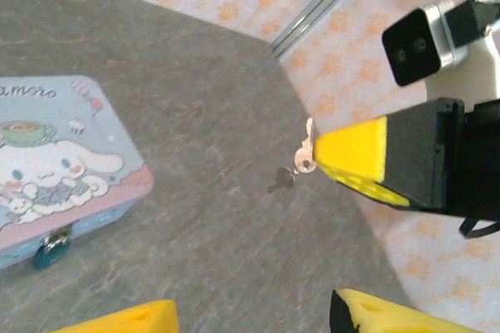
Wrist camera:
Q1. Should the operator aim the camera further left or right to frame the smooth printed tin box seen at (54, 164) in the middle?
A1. left

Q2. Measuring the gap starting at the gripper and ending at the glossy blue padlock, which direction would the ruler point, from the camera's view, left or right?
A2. left

